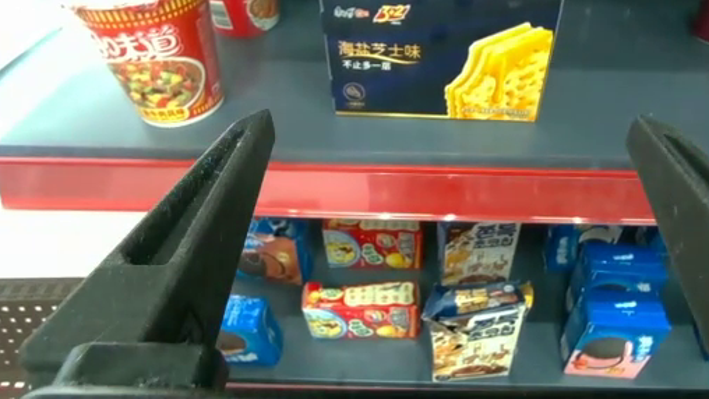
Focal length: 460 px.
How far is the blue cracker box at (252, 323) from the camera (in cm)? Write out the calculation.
Actual span ~ 8.6 cm
Opposite edges: (247, 362), (256, 297)
Span in the image = sqrt((256 - 247)**2 + (362 - 297)**2) = 66 px
Depth = focal length * actual span / span in the image = 460 * 8.6 / 66 = 59.9 cm
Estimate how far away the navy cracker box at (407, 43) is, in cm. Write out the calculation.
Actual span ~ 15.3 cm
Opposite edges: (325, 40), (552, 49)
Span in the image = sqrt((552 - 325)**2 + (49 - 40)**2) = 227 px
Depth = focal length * actual span / span in the image = 460 * 15.3 / 227 = 31.0 cm
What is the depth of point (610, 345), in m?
0.542
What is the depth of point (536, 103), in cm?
33.5
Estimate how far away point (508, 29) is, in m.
0.297
